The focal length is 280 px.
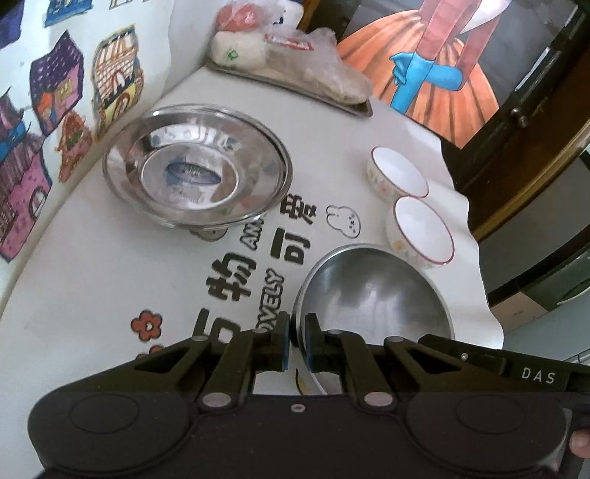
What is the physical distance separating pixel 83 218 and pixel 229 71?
32.2cm

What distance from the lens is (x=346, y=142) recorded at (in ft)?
1.20

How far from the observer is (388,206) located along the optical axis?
32.0 cm

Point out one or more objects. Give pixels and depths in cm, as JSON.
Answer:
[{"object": "steel plate", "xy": [195, 170], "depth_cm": 22.9}, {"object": "white worktop", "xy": [92, 295], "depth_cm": 14.8}, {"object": "steel bowl", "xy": [372, 295], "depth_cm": 19.4}]

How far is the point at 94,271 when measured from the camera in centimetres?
15.7

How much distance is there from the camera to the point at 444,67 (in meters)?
0.63

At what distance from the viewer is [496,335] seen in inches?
10.76

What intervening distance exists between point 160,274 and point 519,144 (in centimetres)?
115.0

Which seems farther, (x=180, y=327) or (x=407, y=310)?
(x=407, y=310)

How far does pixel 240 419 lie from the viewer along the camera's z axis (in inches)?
2.01

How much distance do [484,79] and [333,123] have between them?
0.72m

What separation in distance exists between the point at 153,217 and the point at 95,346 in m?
0.10

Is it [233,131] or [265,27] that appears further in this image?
[265,27]

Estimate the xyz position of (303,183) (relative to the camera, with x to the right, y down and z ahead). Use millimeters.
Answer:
(6, -73, 283)

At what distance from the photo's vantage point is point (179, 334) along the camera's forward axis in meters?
0.16

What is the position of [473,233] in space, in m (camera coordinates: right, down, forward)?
(0.683, -0.078, 0.912)

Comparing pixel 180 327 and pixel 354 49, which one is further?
pixel 354 49

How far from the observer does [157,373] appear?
64 millimetres
